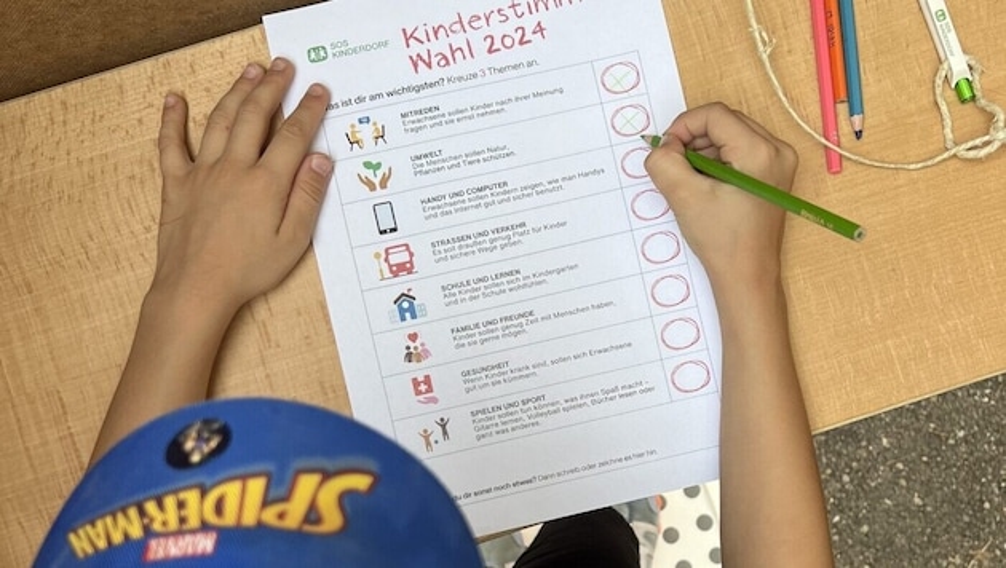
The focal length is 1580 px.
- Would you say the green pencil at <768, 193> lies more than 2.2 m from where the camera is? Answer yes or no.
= No.
